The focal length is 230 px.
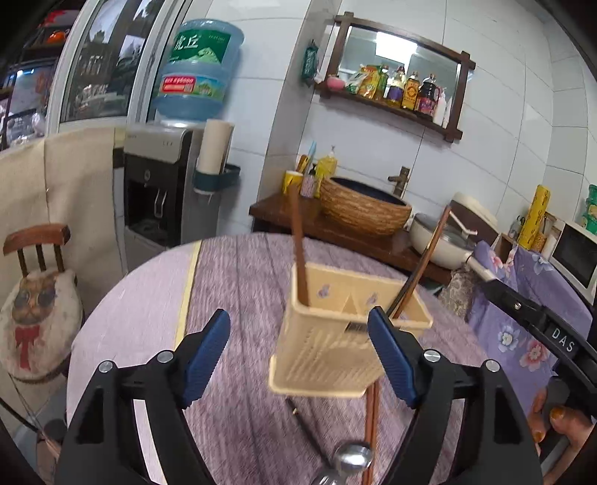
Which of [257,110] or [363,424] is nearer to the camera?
[363,424]

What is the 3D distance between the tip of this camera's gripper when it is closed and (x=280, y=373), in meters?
0.143

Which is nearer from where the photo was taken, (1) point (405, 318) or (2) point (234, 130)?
(1) point (405, 318)

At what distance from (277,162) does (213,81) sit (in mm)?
444

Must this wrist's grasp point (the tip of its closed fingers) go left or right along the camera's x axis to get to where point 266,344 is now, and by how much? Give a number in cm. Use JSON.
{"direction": "left", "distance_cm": 4.7}

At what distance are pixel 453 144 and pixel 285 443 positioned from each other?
131.2 cm

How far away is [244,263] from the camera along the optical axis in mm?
471

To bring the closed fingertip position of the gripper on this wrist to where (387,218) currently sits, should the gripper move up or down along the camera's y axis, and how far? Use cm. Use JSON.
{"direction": "up", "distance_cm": 14.7}

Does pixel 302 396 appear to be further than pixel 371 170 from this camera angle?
No

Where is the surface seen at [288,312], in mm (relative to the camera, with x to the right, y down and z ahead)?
(-10, 57, 205)

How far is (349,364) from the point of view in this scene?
21.3cm

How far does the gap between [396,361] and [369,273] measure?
518 mm

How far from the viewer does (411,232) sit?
80.2cm

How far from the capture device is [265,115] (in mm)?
722

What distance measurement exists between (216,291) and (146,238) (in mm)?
571

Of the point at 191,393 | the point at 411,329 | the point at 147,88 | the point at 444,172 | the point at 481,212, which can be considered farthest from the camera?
the point at 444,172

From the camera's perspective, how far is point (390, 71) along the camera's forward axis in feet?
2.606

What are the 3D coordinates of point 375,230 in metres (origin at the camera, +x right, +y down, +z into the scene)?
(0.271, -0.071, 0.783)

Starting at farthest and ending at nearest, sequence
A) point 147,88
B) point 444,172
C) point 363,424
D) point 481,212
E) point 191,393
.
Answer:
point 444,172
point 481,212
point 147,88
point 363,424
point 191,393

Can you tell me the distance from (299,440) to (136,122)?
988mm

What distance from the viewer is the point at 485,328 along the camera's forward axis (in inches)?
23.18

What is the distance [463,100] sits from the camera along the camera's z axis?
2.497ft

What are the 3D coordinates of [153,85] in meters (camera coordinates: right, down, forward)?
(-0.593, -0.672, 0.602)

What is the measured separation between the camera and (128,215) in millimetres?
717

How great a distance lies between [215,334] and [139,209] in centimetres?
90.9

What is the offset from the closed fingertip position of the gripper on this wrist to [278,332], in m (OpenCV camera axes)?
(-0.032, 0.091, 0.205)

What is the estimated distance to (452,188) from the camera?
0.977 metres
